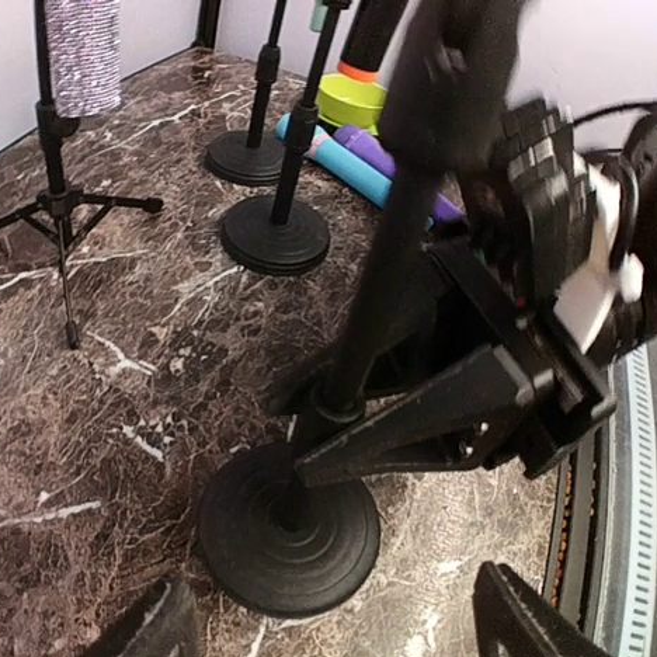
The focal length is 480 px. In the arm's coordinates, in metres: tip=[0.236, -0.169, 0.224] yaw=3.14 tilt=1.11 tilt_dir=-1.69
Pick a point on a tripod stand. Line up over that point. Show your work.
Tripod stand: pixel (62, 197)
Going straight down, the gripper lands at: (255, 641)
Offset right in the picture ≈ -0.190 m
Offset up in the picture ≈ 0.287 m
Picture right, in the arm's axes = (cos(yaw), sin(yaw)) = (cos(3.14), sin(3.14)) = (-1.000, 0.002)
Picture up, in the arm's axes = (-sin(yaw), cos(yaw)) = (-0.002, -1.000)
Move = offset right × picture right + offset up × picture up = -0.190 × (-1.000, 0.002) + 0.287 × (-0.002, -1.000) = (0.189, -0.287) m
Goal = tip + move = (0.236, -0.169) + (0.189, -0.287) = (0.425, -0.456) m
Distance to move = √(0.189² + (-0.287)²) = 0.344 m
Lined up to begin with (within 0.02 m)? 0.344 ≥ 0.02, so no
